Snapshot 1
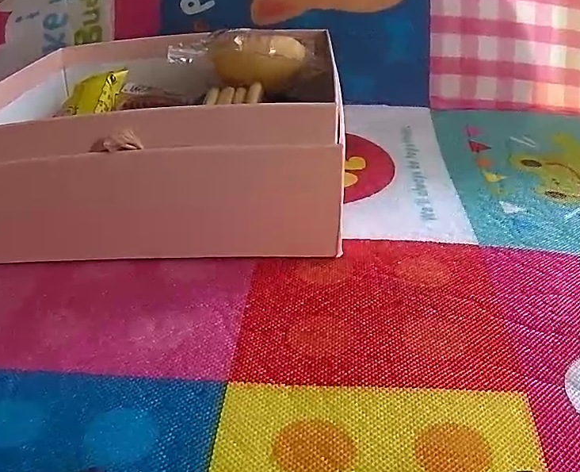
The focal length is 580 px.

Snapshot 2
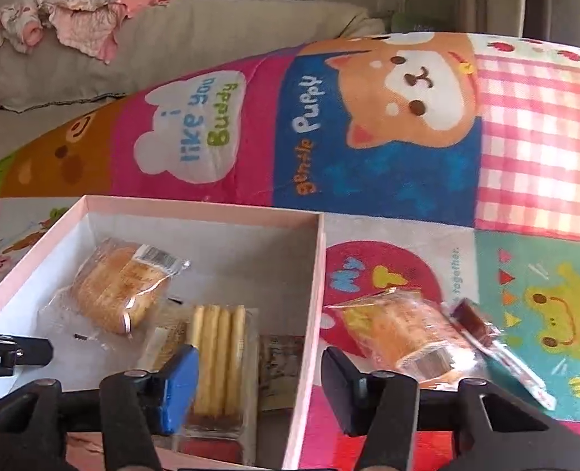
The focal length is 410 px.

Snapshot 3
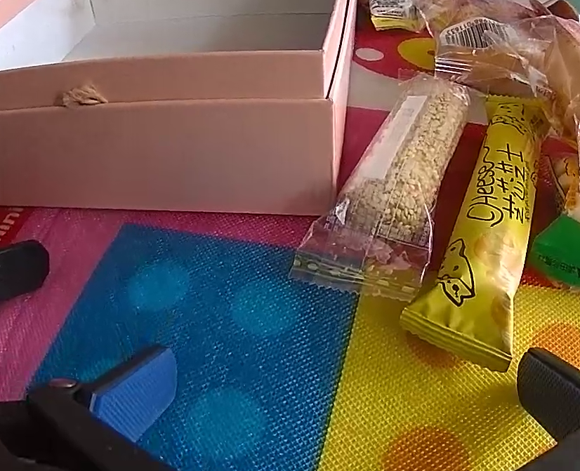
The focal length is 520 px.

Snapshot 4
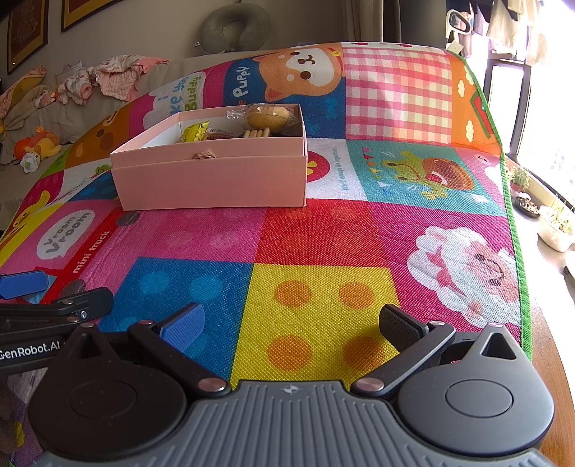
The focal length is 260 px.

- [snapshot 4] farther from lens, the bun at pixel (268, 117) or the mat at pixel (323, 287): bun
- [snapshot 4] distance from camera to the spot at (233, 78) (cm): 38.3
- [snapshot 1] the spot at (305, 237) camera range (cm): 24.9
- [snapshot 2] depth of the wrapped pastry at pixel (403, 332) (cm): 23.7
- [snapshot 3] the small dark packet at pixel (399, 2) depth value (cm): 30.6
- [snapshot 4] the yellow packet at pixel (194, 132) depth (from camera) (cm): 30.1
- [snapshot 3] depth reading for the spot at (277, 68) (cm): 15.6
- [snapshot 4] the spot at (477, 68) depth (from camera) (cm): 208.7
